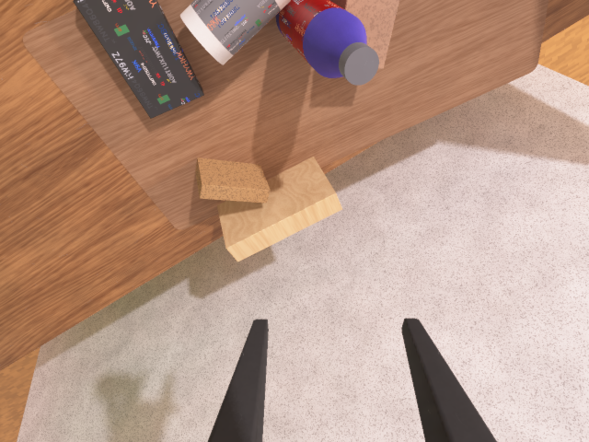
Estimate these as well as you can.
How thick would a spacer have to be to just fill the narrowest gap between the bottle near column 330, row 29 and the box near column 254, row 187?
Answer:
171 millimetres
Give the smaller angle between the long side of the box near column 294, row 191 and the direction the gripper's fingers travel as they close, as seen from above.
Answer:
21°
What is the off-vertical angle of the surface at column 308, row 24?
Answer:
0°
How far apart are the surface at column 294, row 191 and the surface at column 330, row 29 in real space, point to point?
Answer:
242 millimetres
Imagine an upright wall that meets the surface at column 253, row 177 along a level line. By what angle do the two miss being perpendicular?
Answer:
90°
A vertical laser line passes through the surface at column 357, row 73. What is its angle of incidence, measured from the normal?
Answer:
0°
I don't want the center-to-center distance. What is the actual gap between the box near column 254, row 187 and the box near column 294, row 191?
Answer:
13 millimetres
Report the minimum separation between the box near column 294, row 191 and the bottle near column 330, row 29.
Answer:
164 millimetres
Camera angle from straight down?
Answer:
44°
